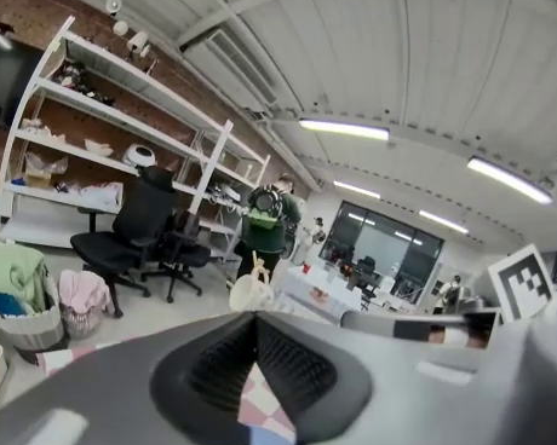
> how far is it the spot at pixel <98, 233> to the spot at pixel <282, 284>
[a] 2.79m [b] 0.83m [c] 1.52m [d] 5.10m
[c]
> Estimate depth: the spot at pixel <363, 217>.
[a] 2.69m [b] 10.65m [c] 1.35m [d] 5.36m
[d]
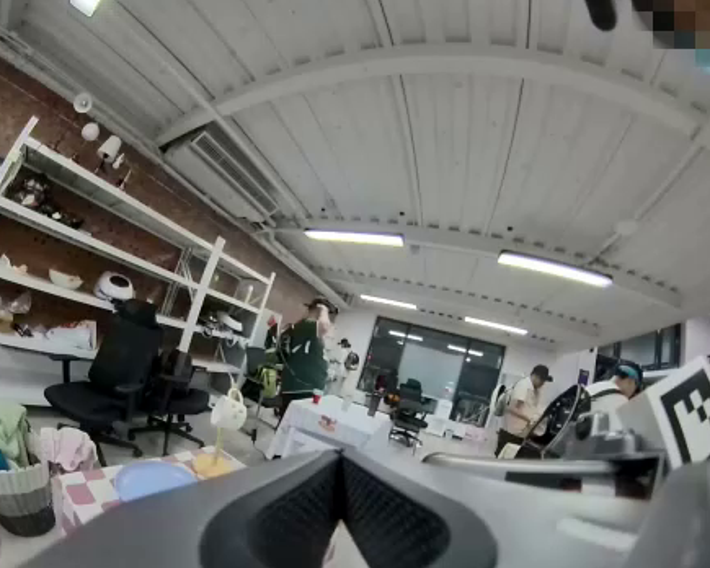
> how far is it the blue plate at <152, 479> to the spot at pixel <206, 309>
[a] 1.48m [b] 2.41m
[b]
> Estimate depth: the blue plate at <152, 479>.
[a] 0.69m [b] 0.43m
[b]
